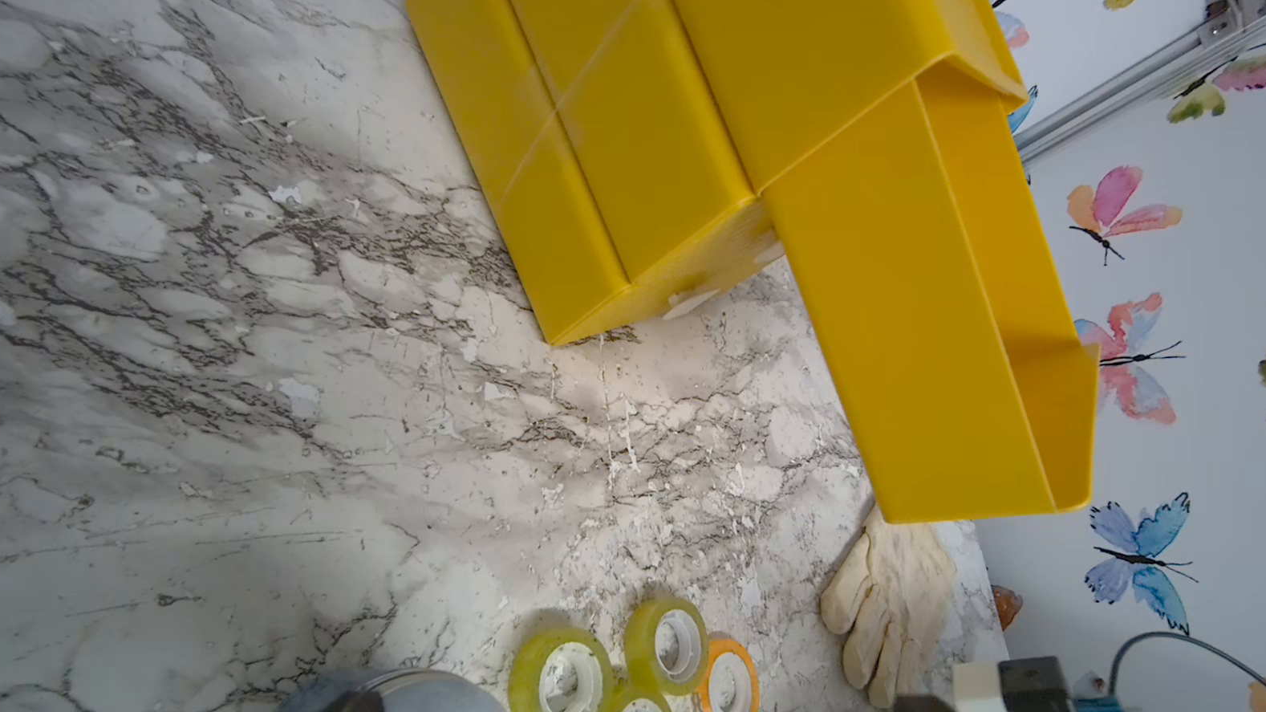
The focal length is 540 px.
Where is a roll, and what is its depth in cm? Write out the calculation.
Pixel: (561, 673)
Endpoints: (511, 674), (607, 697)
Size in pixels = sqrt((607 - 511)^2 + (697 - 674)^2) = 99 px
Real size ≈ 4.8 cm
Depth = focal length * real size / size in pixels = 540 * 4.8 / 99 = 26.2 cm
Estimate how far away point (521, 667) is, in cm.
24.5
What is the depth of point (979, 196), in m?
0.309
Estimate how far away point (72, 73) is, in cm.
20.3
